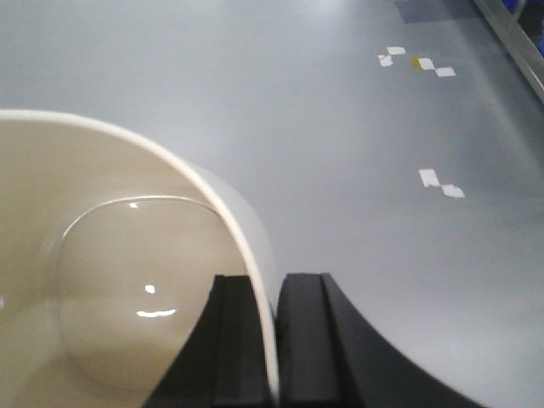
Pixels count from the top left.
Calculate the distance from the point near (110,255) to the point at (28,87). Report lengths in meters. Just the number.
1.10
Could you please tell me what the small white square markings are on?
The grey surface
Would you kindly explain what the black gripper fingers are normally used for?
They are normally used for grasping and holding objects.
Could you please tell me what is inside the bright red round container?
The round container is actually cream-coloured rather than red, and it looks empty.
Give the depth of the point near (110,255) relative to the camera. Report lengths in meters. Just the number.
0.18
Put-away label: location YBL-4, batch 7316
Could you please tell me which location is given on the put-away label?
The location given on the label is YBL-4.
